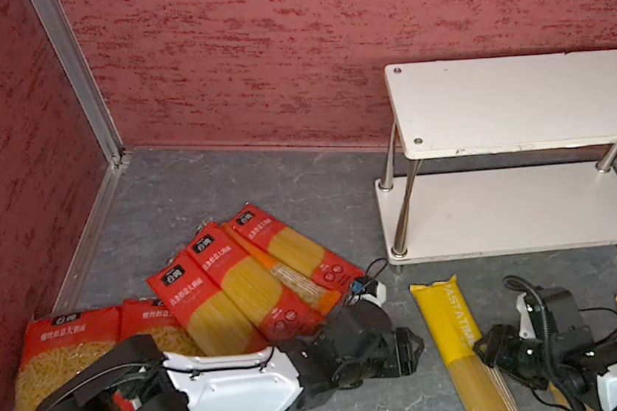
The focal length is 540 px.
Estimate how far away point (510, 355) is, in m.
0.80
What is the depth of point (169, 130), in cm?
122.7
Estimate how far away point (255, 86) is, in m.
1.13
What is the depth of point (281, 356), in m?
0.63
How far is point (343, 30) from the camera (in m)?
1.01
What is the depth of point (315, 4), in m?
0.97
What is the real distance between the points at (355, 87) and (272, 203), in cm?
30.0
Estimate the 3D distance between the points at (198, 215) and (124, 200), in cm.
17.1
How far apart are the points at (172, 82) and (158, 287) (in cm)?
44.1
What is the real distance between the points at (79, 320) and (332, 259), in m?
0.45
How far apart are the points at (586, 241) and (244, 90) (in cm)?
74.6
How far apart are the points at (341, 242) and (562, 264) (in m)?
0.43
